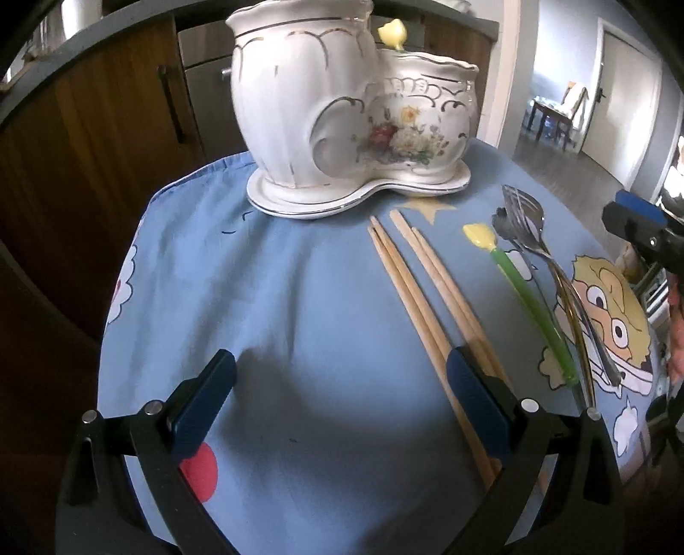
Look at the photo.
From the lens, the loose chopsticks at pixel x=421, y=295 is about one hundred forty-three millimetres away.
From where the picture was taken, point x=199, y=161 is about three hundred ninety-five millimetres away.
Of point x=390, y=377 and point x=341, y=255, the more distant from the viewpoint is point x=341, y=255.
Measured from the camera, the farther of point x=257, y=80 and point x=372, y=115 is point x=372, y=115.
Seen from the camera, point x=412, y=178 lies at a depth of one hundred seventy-nine millimetres.
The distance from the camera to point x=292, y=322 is one hundred thirty-four millimetres.
